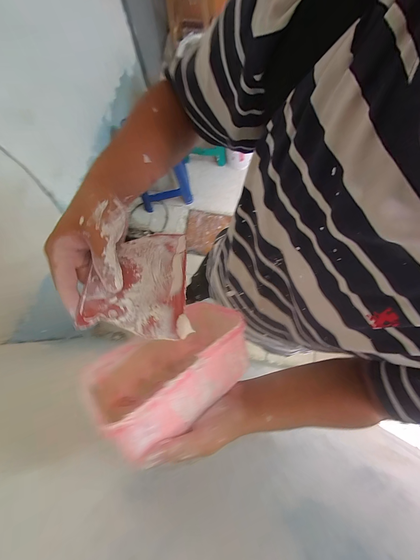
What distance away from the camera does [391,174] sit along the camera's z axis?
152 mm

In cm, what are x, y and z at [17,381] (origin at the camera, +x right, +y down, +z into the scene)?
(-58.8, 31.1, 69.0)

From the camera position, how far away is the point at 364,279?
0.630 feet

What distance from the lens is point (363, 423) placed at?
316 mm

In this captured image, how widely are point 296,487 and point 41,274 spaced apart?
42.09 inches

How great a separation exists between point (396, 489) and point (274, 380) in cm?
21.6

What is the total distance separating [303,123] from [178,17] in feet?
8.003

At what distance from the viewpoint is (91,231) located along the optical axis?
217 mm

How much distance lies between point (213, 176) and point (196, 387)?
5.159 feet

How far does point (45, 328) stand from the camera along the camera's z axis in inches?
38.99

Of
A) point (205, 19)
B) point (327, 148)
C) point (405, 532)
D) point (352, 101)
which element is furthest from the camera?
point (205, 19)

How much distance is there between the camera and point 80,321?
21.9 centimetres

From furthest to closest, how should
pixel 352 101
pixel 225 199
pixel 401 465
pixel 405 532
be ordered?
pixel 225 199, pixel 401 465, pixel 405 532, pixel 352 101

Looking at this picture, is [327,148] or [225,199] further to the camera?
[225,199]

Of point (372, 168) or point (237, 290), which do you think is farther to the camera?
point (237, 290)

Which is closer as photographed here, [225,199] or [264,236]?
[264,236]

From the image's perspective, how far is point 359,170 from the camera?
0.161 m

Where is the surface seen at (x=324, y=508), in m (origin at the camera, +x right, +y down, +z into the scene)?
(0.130, 0.259, 0.256)

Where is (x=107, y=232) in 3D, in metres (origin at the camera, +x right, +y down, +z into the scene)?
(-0.101, -0.047, 0.222)

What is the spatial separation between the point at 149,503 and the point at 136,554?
0.129 feet

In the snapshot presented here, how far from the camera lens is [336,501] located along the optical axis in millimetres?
270

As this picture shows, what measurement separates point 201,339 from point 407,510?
31.8 cm

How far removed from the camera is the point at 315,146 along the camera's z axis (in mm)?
183
